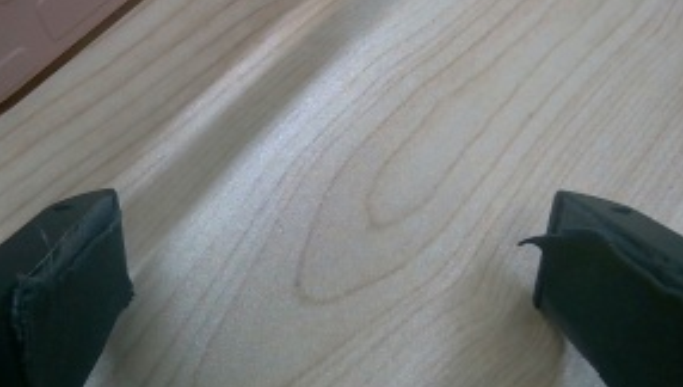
How far off is point <602, 290> from whoever took this picture in cm?
Answer: 7.6 cm
Find the depth of point <58, 134>. I need it in cm.
Answer: 11.2 cm
Hey, which is nearer the camera, point <571, 180> or point <80, 302>?
Answer: point <80, 302>
Let me know the depth of point <447, 180>. I need it in cm.
Answer: 11.4 cm
From where this photo was taken, how far away is point <244, 75> in cm?
Answer: 12.3 cm
